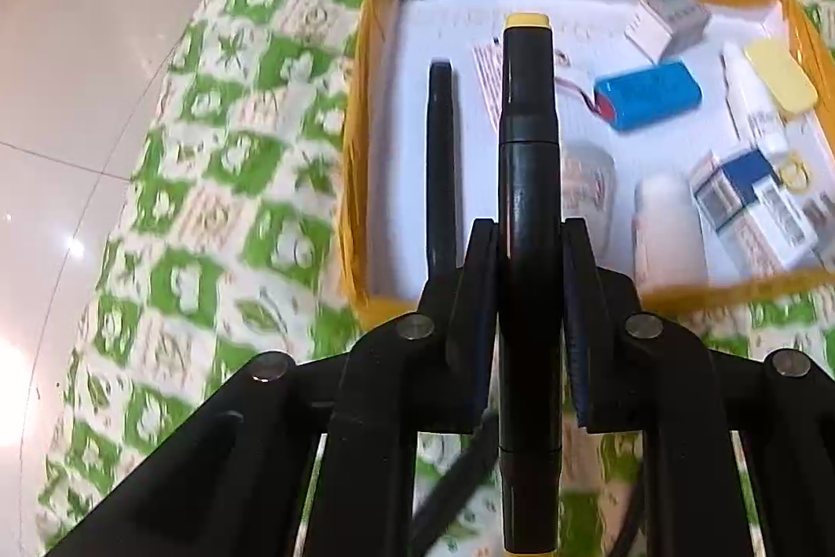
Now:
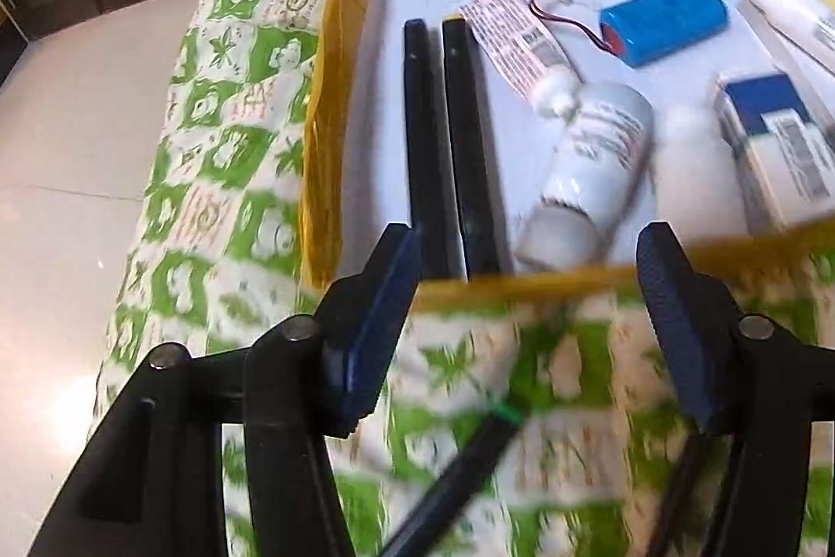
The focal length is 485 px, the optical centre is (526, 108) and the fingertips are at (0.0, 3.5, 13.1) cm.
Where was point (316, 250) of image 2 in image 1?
[356, 267]
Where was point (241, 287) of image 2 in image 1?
[260, 293]
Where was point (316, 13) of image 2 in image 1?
[334, 33]
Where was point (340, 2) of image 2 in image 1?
[370, 31]
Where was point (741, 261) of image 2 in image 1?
[694, 303]
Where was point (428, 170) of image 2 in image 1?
[443, 204]
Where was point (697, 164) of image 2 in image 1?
[669, 224]
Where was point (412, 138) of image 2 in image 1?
[432, 173]
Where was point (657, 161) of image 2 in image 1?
[638, 218]
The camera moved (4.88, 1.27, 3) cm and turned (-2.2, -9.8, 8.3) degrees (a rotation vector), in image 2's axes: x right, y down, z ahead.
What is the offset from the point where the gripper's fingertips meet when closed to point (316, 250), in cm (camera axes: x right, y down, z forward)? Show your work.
Match in image 1: (356, 267)
Lens distortion: noticeable, but triangulation still works here
Without the rotation = (356, 267) rotated by (2.2, 9.8, -8.3) degrees = (468, 257)
Shift in x = 468 - 316 = 152 px
Pixels from centre = 468 - 526 = -58 px
Depth = (focal length * move right - pixels from centre * move ahead) / shift = (485 * 4.88 - (-58) * 3) / 152 = (2366.8 - (-174)) / 152 = 2540.8 / 152 = 16.7 cm
Right of the camera ≈ -8.0 cm
Down from the camera ≈ 5.4 cm
From the fingertips = (right, down, depth) - fingertips = (-8.0, 5.4, 16.7) - (0.0, 3.5, 13.1) = (-8.0, 1.9, 3.6) cm
If I closed now, would that point be between the fingertips? no
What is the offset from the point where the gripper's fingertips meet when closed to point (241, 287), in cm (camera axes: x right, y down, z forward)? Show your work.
Match in image 1: (260, 293)
Lens distortion: too large to triangulate
Estimated depth ≈ 17.3 cm
Right of the camera ≈ -12.3 cm
Down from the camera ≈ 7.7 cm
From the fingertips = (right, down, depth) - fingertips = (-12.3, 7.7, 17.3) - (0.0, 3.5, 13.1) = (-12.3, 4.2, 4.2) cm
If I closed now, would that point be between the fingertips? no
